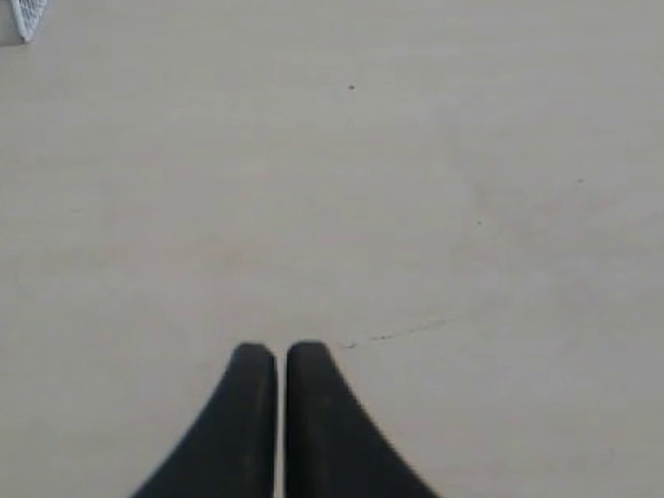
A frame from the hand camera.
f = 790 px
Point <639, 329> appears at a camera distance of 36.6 centimetres.
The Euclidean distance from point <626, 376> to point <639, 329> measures 2.9 centimetres.
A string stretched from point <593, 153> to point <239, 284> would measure 22.5 centimetres.
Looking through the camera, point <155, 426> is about 32.3 centimetres away.
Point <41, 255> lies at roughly 39.7 centimetres from the camera.
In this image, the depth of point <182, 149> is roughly 47.0 centimetres.
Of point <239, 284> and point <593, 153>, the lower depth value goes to point <239, 284>.
